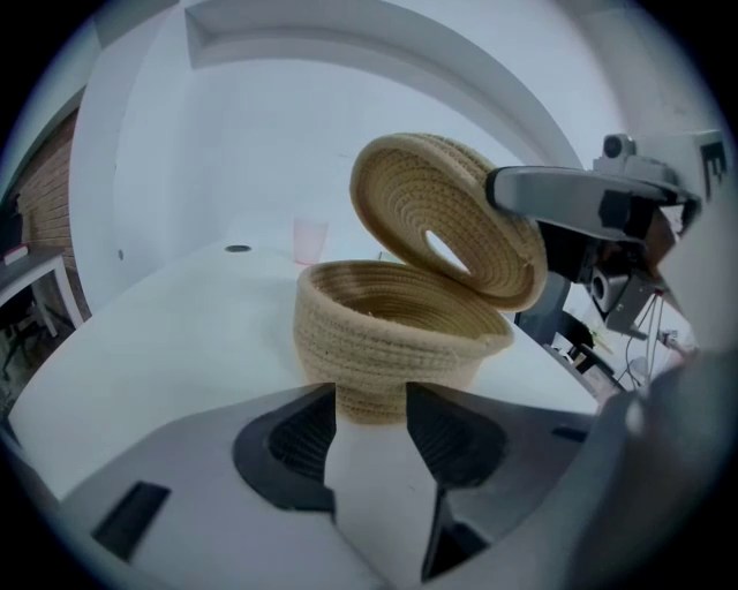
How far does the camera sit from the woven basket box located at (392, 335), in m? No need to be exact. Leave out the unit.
0.09

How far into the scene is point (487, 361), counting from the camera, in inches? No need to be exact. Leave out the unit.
9

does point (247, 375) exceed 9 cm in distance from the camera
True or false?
True

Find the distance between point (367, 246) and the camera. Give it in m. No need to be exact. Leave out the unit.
0.54

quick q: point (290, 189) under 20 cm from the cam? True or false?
False

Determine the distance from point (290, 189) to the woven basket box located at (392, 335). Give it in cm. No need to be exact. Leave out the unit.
51

